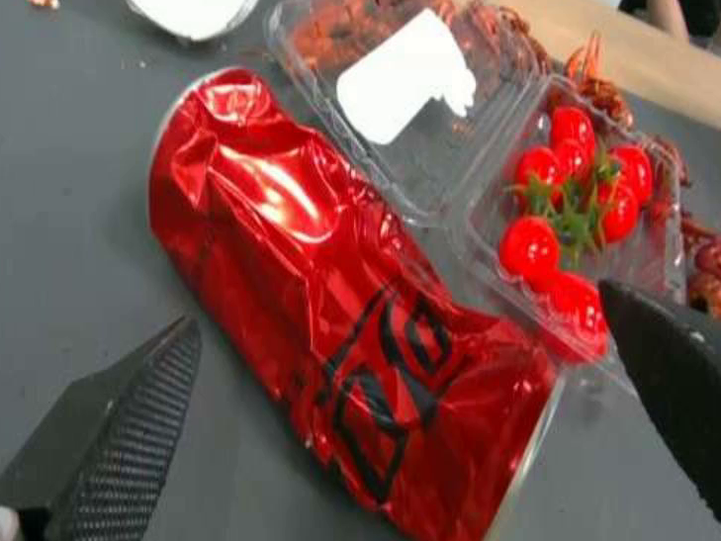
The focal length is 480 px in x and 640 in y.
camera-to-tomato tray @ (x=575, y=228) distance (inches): 10.2
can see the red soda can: Yes
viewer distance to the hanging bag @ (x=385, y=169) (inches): Not in view
